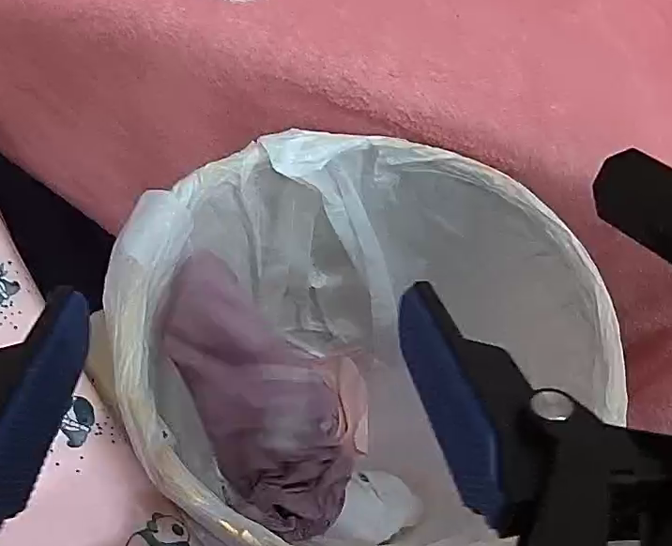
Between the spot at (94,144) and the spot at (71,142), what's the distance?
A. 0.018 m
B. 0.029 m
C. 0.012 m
B
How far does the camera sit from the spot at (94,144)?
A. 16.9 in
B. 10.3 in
A
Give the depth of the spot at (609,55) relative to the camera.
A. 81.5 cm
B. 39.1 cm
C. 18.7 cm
B
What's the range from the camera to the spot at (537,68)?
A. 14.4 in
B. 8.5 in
A
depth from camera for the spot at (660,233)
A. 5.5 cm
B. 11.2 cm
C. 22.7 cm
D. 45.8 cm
B
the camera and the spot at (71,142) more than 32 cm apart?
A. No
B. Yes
B
